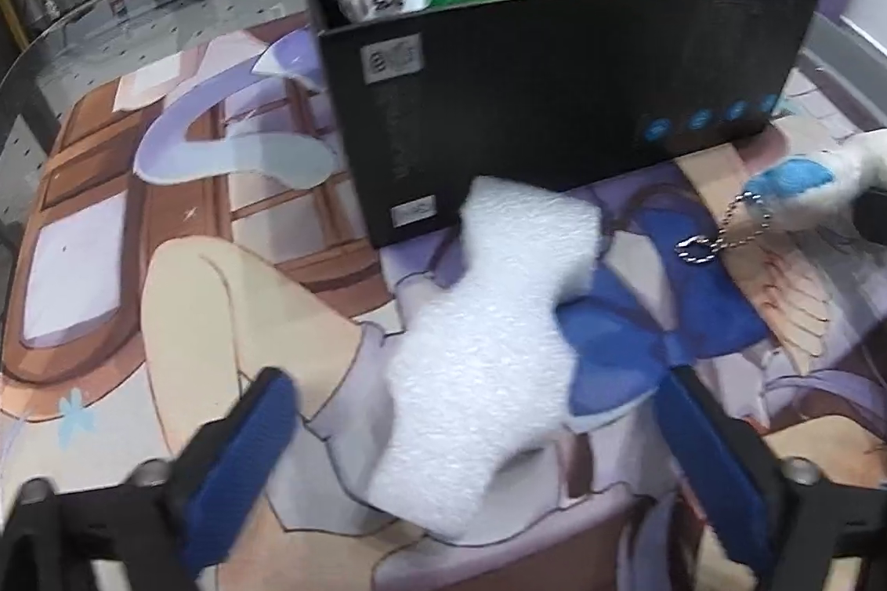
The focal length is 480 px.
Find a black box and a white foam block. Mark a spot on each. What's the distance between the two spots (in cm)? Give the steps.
Black box: pixel (557, 89), depth ~ 12.5 cm
White foam block: pixel (479, 375), depth ~ 9.9 cm
Gap in the image plane ~ 7.2 cm
Depth gap = 12.5 - 9.9 = 2.6 cm
Straight-line distance = sqrt(gap in the image plane**2 + depth gap**2) = sqrt(7.2**2 + 2.6**2) = 7.7 cm
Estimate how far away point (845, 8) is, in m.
1.082
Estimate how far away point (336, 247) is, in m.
0.149
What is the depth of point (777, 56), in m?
0.149
